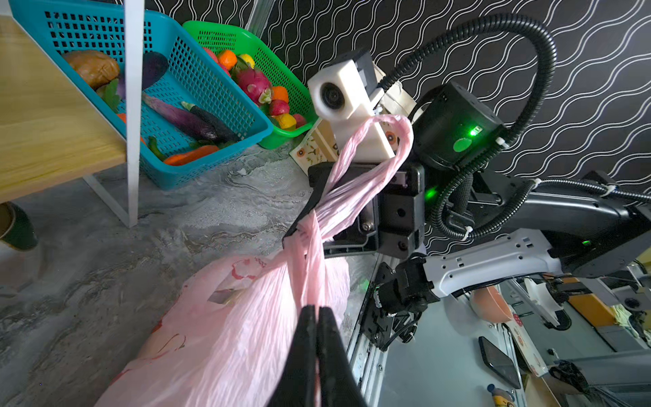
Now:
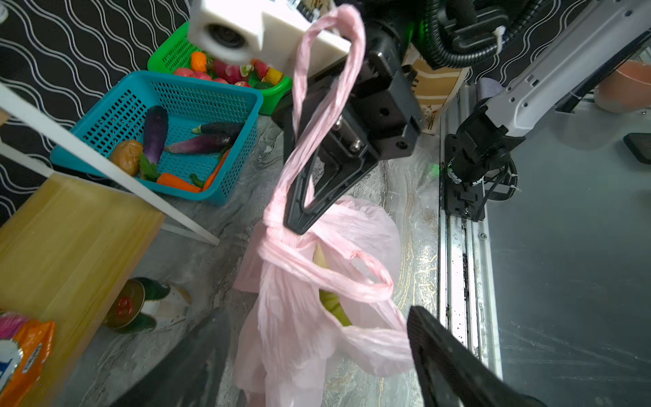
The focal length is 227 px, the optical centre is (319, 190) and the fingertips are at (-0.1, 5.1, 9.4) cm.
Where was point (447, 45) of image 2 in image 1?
[443, 215]
